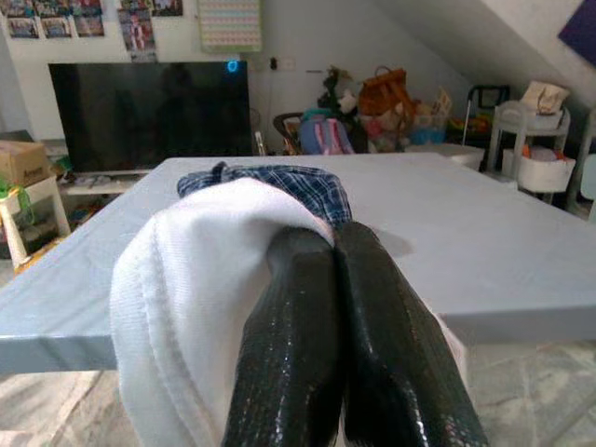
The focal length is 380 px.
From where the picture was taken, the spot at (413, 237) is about 51.5 cm away.
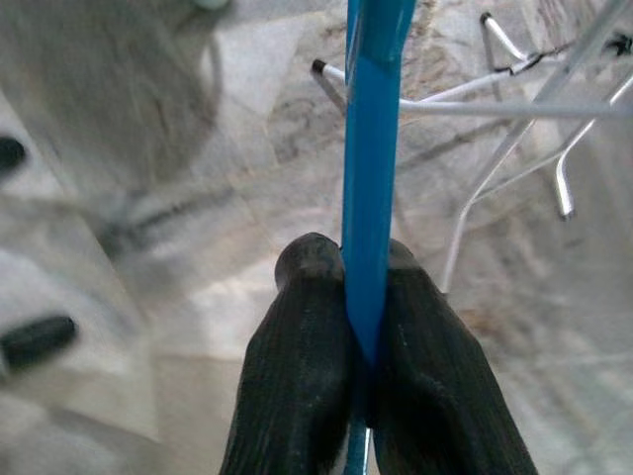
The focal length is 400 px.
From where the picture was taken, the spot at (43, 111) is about 70.6 cm away.
